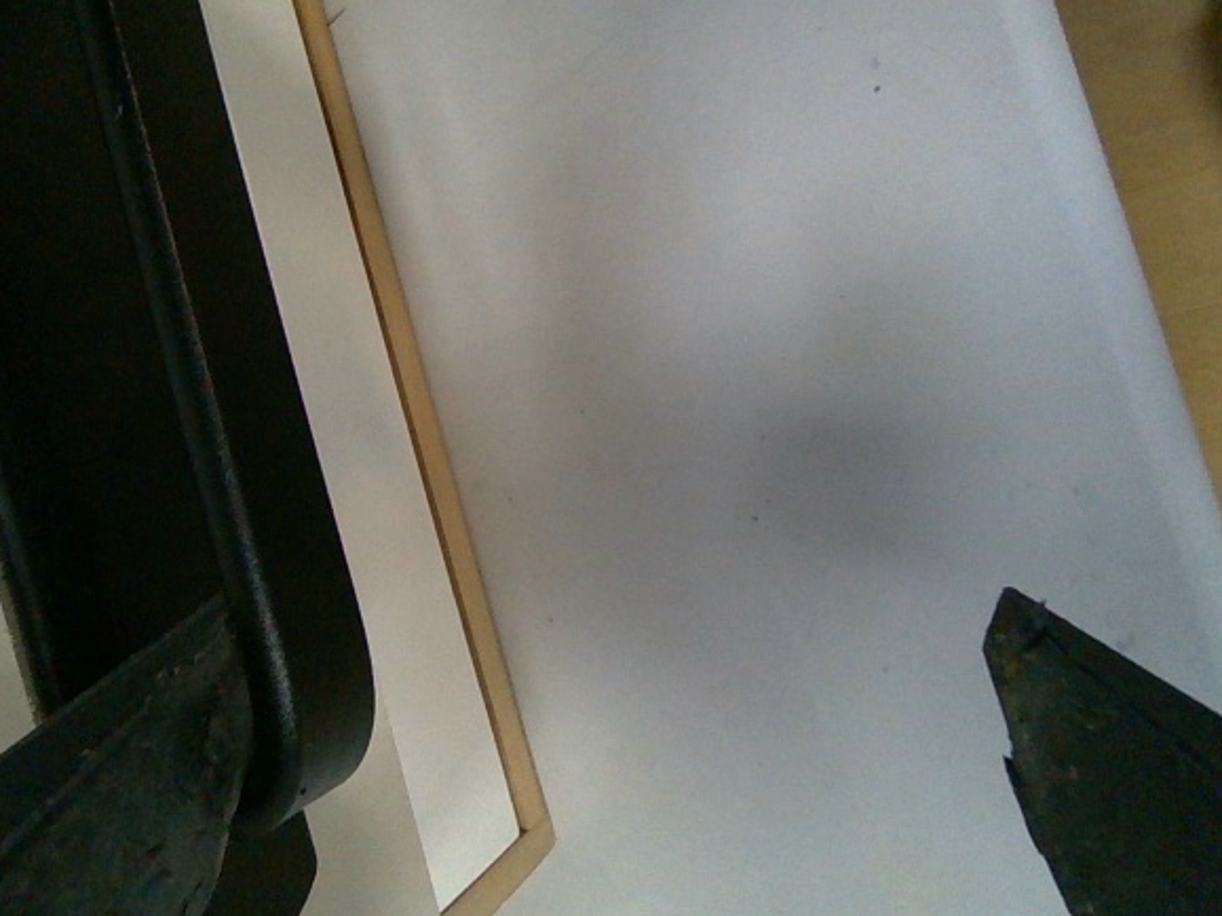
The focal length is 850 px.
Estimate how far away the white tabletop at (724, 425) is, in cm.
21.2
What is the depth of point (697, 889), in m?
0.240
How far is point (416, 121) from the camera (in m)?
0.247
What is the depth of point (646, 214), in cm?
21.9
